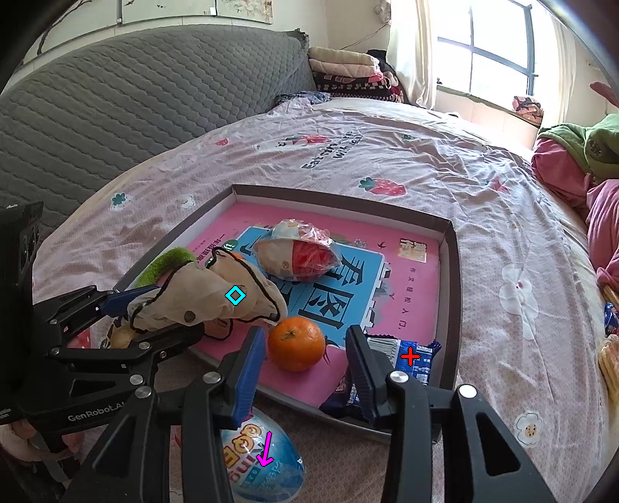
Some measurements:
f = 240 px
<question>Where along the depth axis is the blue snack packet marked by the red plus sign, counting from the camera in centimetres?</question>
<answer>The blue snack packet marked by the red plus sign is at a depth of 13.0 centimetres.</answer>
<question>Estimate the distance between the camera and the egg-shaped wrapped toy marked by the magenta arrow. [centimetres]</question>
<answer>Looking through the camera, the egg-shaped wrapped toy marked by the magenta arrow is about 8.0 centimetres away.</answer>
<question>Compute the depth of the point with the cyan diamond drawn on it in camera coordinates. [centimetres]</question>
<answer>The point with the cyan diamond drawn on it is at a depth of 13.5 centimetres.</answer>
